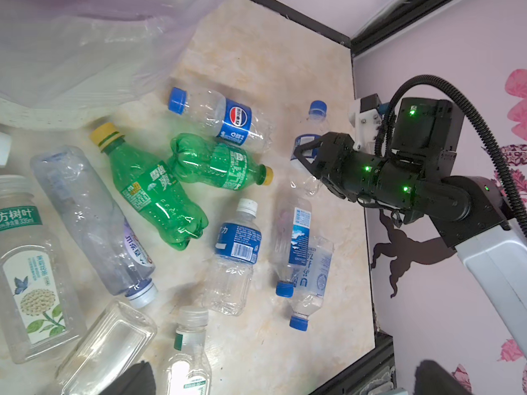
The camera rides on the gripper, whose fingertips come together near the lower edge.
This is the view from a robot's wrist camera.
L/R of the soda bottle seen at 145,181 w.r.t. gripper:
left
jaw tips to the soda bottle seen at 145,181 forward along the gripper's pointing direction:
25 centimeters
